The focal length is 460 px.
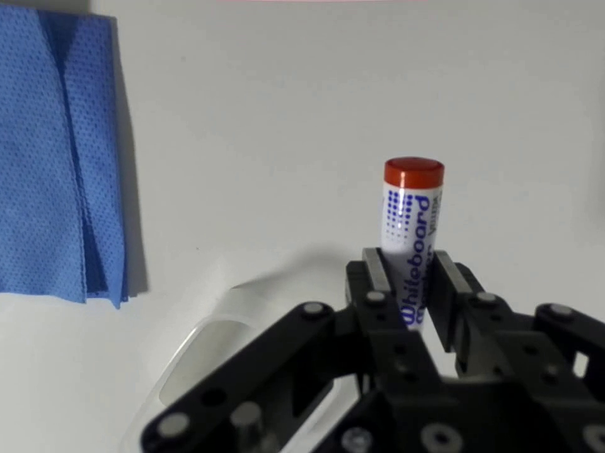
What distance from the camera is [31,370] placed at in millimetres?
378

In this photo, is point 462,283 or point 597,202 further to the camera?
point 597,202

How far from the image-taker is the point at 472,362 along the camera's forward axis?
0.12 m

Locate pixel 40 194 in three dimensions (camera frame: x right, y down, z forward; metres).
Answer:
(-0.166, -0.021, 0.304)

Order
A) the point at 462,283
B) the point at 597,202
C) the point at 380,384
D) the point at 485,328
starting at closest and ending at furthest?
the point at 380,384 → the point at 485,328 → the point at 462,283 → the point at 597,202

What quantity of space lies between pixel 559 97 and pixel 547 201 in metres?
0.07

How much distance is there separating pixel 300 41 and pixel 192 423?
23.1cm

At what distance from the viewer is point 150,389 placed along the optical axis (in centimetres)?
38.3

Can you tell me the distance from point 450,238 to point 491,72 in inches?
4.38

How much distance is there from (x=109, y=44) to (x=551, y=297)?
13.31 inches

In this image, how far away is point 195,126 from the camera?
28.8 cm

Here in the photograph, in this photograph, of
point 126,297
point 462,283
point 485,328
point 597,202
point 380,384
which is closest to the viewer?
point 380,384

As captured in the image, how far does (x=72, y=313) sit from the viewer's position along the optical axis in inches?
13.93

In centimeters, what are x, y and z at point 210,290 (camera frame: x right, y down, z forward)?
(-6.7, 4.7, 34.2)

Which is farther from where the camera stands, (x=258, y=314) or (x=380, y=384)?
(x=258, y=314)

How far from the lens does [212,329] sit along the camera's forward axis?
1.171 ft

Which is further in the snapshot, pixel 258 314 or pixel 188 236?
pixel 258 314

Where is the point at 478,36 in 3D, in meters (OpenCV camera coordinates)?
(0.101, -0.110, 0.262)

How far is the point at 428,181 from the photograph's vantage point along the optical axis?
144 mm

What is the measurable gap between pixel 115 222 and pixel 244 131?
0.345 ft

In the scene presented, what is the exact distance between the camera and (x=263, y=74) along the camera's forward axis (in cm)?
27.4

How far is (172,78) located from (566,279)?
0.30 metres

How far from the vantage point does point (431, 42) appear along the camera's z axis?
26.4cm
